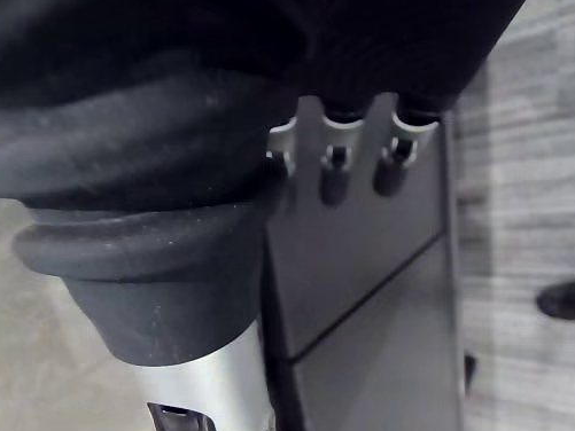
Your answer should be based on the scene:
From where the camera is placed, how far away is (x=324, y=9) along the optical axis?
0.061m

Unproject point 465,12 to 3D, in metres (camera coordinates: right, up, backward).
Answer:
(0.036, 0.041, -0.071)

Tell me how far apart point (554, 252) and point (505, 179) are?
143 mm

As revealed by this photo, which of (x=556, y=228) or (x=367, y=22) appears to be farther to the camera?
(x=556, y=228)

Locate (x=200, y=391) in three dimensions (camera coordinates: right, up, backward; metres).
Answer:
(-0.018, -0.037, -0.071)

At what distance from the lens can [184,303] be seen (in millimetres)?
62

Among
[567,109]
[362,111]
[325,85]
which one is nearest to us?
[325,85]

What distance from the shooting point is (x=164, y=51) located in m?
0.046

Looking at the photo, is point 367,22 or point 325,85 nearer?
point 367,22

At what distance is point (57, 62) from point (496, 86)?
645mm

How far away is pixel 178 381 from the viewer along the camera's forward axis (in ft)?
0.226

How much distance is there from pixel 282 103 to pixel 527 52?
0.617m

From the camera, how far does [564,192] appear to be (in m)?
0.515

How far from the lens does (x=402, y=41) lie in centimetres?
8.0

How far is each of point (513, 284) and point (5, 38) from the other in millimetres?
707

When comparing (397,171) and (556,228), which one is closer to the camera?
(397,171)

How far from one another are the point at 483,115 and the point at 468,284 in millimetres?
303

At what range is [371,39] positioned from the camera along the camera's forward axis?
0.080 m

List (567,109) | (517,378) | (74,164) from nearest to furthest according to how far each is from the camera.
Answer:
(74,164), (567,109), (517,378)

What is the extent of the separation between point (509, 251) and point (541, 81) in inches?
10.58

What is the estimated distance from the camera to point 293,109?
0.229 ft

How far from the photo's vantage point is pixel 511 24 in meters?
0.524

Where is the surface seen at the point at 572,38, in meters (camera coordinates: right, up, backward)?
(0.397, 0.247, -0.482)
